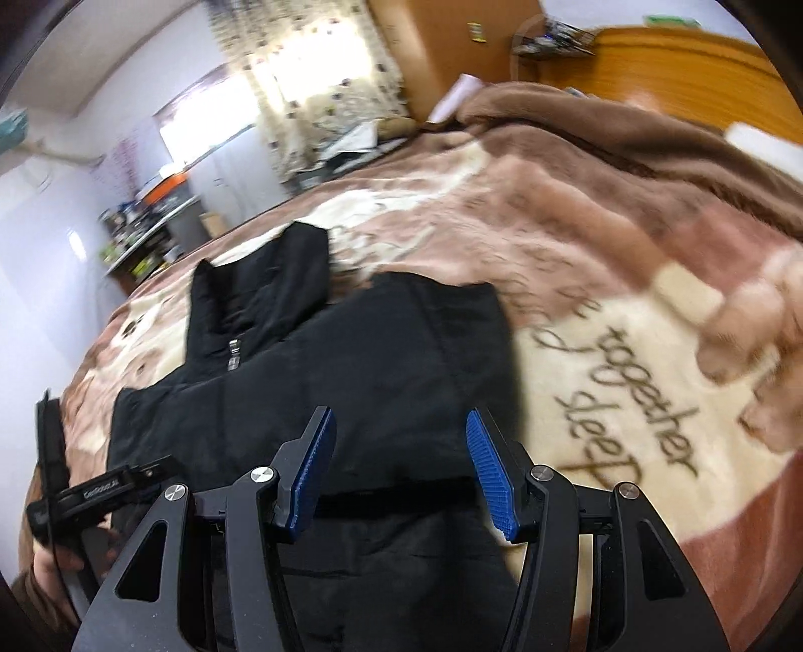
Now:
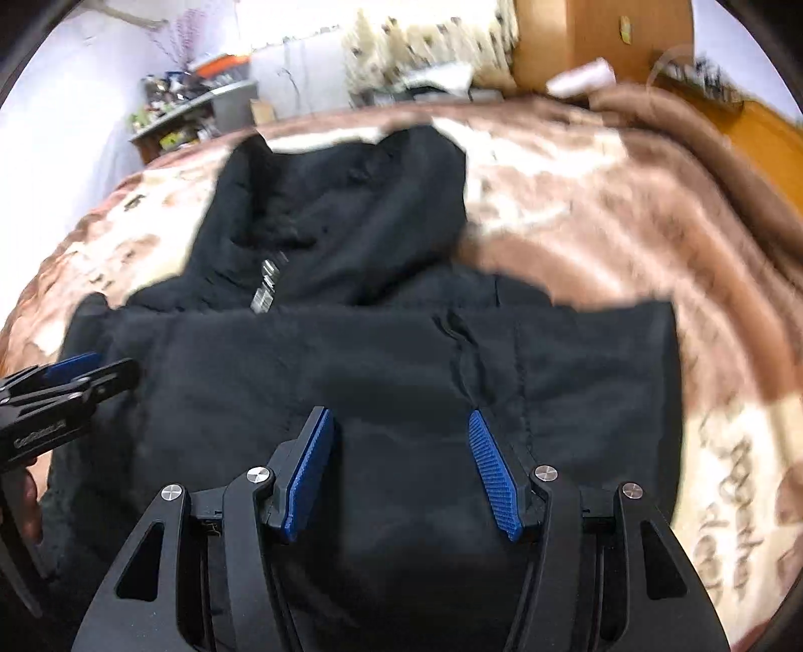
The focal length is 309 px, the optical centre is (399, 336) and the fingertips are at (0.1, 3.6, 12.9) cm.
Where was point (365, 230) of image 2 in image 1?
[276, 304]
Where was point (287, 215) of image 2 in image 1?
[240, 309]
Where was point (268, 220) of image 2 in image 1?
[229, 316]
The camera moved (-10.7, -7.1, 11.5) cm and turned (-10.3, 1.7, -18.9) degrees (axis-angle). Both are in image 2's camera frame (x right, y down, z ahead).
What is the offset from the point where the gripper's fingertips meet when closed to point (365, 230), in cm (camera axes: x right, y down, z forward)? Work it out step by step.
In image 1: (276, 304)
Lens distortion: too large to triangulate
Depth ≈ 22.7 cm
Right of the camera ≈ -2.6 cm
Down from the camera ≈ -8.1 cm
Offset = (right, down, depth) − fingertips = (-2.6, -8.1, 22.7) − (0.1, 3.6, 12.9) = (-2.7, -11.7, 9.8) cm
Is that point where the fingertips would close? no
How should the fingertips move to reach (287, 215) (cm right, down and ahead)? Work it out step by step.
In image 1: (240, 309)
Lens distortion: too large to triangulate
Depth ≈ 27.6 cm
Right of the camera ≈ -11.2 cm
Down from the camera ≈ -12.0 cm
Offset = (right, down, depth) − fingertips = (-11.2, -12.0, 27.6) − (0.1, 3.6, 12.9) = (-11.3, -15.6, 14.7) cm
Is that point where the fingertips would close? no
